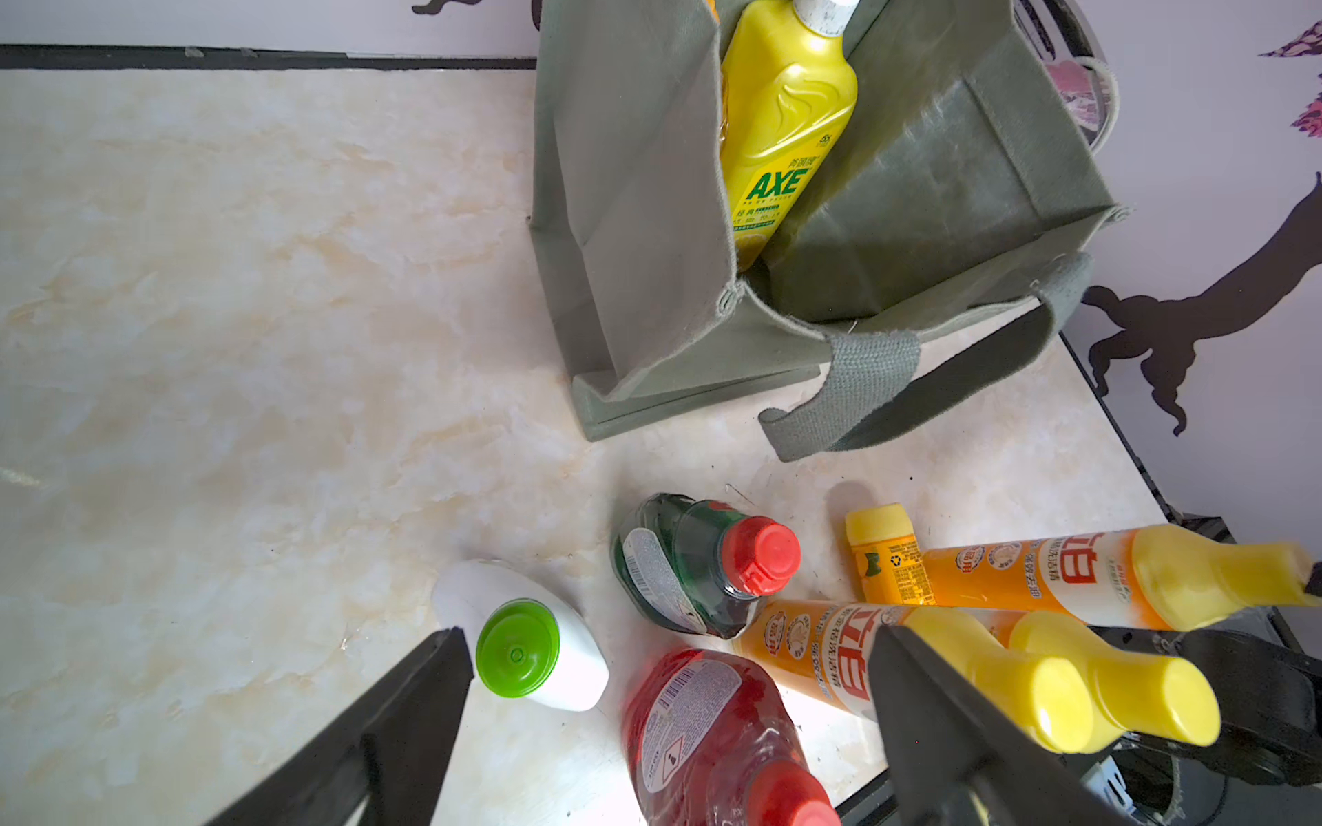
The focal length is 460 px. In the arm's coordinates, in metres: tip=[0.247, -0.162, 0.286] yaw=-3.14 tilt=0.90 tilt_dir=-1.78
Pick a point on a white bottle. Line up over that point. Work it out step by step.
White bottle: pixel (530, 643)
Where the gripper would land: (593, 631)
Error right in the picture ≈ -0.027 m
Error up in the picture ≈ -0.002 m
Picture right, in the arm's axes = (cos(yaw), sin(yaw)) = (cos(-3.14), sin(-3.14)) = (-1.000, -0.002)
Picture up, in the arm's axes = (-sin(yaw), cos(yaw)) = (0.002, -1.000)
Move = error right * picture right + error up * picture up = -0.027 * (-1.000, -0.002) + (-0.002) * (0.002, -1.000) = (0.027, 0.002) m
Target = tip + move = (0.247, -0.162) + (0.027, 0.002) = (0.274, -0.160) m
Distance to move = sqrt(0.027^2 + 0.002^2) = 0.027 m
Lined up before the move (within 0.02 m)? 0.027 >= 0.02, so no
